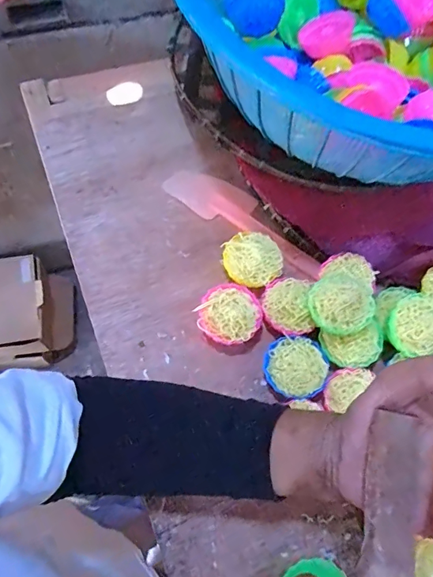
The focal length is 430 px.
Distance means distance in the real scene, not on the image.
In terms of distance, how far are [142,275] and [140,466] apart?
0.20 metres

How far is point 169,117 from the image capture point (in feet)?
1.75

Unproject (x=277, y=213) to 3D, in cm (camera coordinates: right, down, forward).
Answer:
(6.8, -8.3, 48.7)

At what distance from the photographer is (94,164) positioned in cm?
51.0

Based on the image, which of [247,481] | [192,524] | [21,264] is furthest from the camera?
[21,264]

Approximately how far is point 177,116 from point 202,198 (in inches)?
4.50

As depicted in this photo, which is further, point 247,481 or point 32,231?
point 32,231

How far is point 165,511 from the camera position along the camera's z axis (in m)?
0.36

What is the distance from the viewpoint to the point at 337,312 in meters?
0.39

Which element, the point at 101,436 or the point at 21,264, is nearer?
the point at 101,436

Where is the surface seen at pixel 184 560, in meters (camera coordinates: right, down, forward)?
(-0.027, 0.230, 0.351)

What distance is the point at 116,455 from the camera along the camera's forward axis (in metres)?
0.32

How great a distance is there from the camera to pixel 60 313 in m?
1.18

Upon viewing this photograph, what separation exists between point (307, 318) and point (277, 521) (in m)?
0.19

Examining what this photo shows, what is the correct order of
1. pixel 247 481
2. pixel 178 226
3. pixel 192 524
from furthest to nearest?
pixel 178 226 → pixel 192 524 → pixel 247 481

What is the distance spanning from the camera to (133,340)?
42.9 centimetres

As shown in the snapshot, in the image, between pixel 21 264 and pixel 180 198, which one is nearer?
pixel 180 198

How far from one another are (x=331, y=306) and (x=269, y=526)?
0.20 m

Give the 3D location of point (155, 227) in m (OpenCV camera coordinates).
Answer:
(-0.067, -0.067, 0.482)

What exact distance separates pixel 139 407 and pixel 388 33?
0.49m

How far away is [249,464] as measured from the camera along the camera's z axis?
0.30 metres

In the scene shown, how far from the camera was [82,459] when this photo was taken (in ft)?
1.05

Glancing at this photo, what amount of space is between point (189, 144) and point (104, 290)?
0.21 meters
